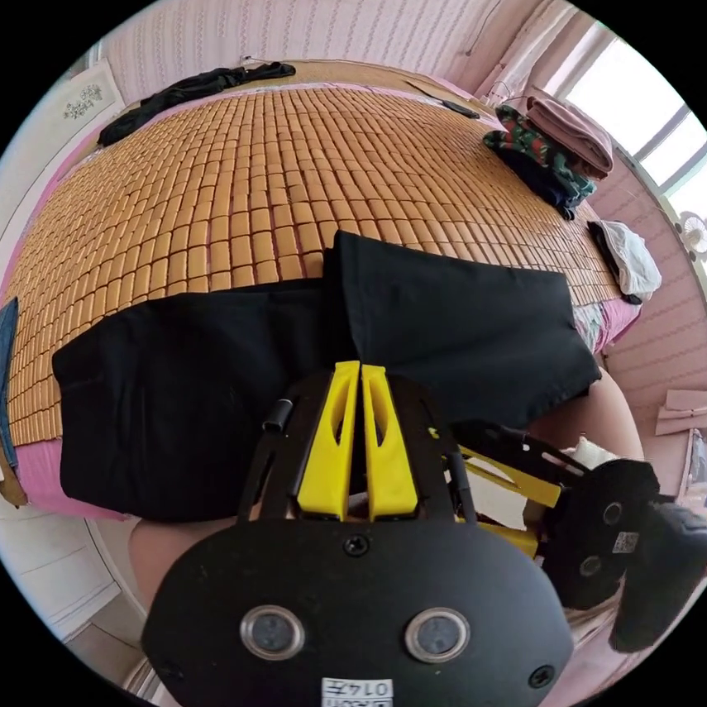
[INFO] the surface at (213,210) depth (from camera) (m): 0.250
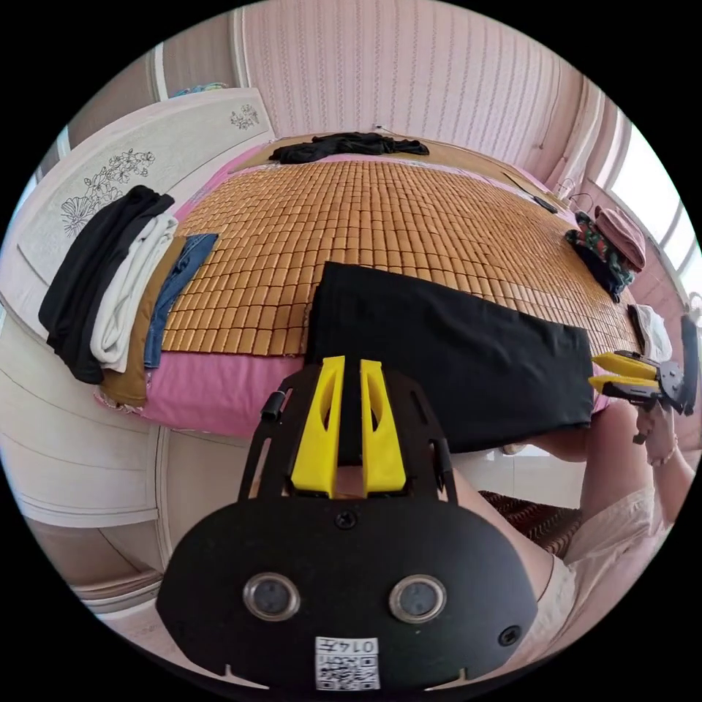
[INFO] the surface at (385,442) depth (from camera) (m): 0.073
